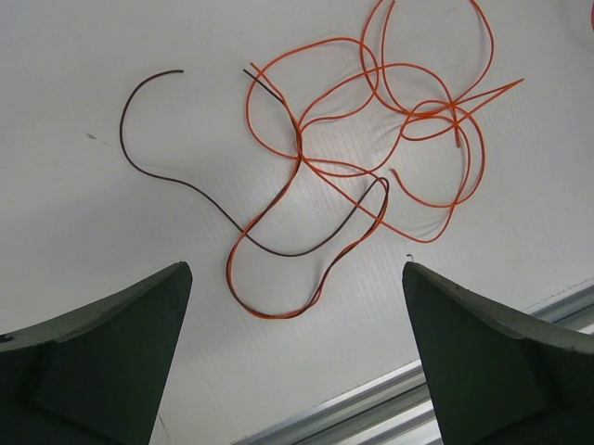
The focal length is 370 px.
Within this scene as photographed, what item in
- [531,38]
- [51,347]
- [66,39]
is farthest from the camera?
[531,38]

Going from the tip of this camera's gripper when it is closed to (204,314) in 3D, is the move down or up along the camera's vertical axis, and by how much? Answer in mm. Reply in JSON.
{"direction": "down", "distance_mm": 52}

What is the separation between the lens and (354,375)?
1.029ft

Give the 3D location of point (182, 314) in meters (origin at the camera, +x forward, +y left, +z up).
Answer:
(0.141, 0.046, -0.034)

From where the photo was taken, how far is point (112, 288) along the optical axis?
278mm

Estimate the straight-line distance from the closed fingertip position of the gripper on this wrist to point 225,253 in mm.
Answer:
149

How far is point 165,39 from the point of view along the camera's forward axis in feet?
0.872

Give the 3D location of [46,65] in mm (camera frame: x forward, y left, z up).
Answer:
(257, 180, 116)

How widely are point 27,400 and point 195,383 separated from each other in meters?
0.255

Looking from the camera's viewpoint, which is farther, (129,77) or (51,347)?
(129,77)

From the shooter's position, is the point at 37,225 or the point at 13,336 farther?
the point at 37,225

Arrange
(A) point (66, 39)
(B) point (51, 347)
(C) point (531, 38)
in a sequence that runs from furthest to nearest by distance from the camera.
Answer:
(C) point (531, 38) > (A) point (66, 39) > (B) point (51, 347)

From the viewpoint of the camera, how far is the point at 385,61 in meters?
0.289

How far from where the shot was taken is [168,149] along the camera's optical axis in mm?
273

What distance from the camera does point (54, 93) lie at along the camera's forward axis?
259mm

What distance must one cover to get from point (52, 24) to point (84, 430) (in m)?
0.288

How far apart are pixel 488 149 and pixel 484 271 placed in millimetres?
106

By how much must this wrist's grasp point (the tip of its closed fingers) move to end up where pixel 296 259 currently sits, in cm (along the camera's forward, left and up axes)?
(14.6, 0.1, -0.8)

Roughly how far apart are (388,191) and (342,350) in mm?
140

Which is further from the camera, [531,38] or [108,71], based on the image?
[531,38]

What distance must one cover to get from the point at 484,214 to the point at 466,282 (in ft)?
0.200

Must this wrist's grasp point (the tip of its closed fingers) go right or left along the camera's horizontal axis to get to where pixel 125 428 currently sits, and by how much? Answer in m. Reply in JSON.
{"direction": "left", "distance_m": 0.044}

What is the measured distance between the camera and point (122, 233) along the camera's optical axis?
275 mm

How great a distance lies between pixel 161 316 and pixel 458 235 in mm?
267

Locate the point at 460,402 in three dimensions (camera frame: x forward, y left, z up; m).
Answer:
(0.097, -0.043, -0.047)

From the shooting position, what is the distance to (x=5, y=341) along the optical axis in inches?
2.83

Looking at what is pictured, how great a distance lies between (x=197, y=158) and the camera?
27.7 cm
